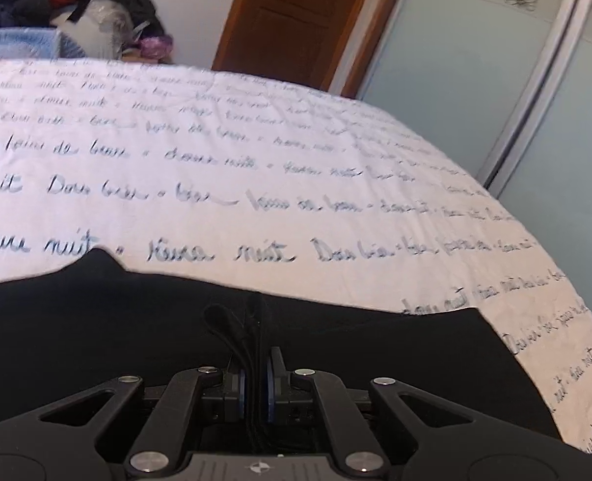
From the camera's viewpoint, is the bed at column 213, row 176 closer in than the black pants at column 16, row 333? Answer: no
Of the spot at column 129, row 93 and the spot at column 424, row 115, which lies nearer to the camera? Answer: It's the spot at column 129, row 93.
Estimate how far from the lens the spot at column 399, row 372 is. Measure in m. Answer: Maybe 0.187 meters.
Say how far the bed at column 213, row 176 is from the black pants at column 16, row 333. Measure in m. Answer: Roughly 0.207 meters in a straight line.
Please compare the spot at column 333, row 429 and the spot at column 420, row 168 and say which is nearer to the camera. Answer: The spot at column 333, row 429, it seems.
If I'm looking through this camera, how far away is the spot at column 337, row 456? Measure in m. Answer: Maybe 0.059 meters.
